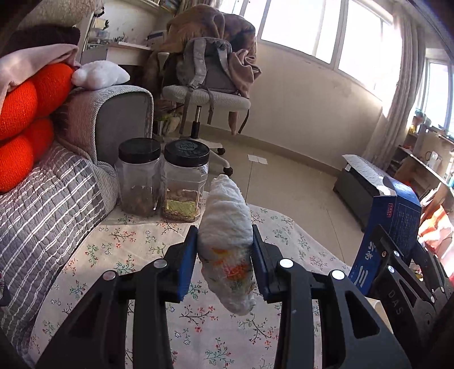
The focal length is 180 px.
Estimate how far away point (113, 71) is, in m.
0.278
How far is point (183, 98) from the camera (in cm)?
70.5
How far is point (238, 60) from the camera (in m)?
0.808
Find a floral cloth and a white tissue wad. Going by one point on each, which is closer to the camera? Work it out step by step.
Floral cloth: pixel (208, 337), depth ≈ 19.4 cm
White tissue wad: pixel (224, 240), depth ≈ 10.0 cm
Compare the depths: 10.0 < 19.4
Closer to the camera: white tissue wad
